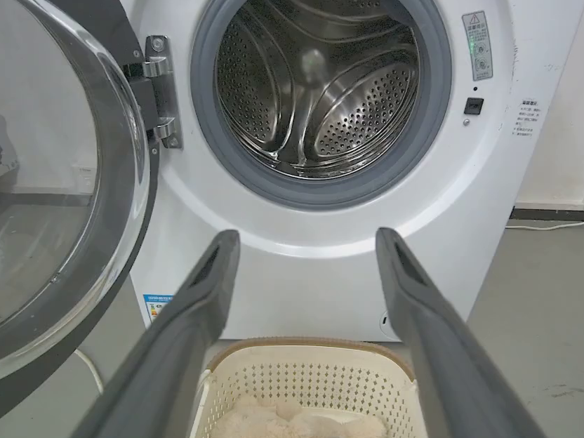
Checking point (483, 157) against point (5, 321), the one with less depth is point (5, 321).
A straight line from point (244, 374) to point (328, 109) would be 0.593 m long.
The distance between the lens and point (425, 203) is 0.513 m.
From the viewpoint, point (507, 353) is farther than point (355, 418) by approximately 0.128 m.
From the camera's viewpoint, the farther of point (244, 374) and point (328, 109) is point (328, 109).
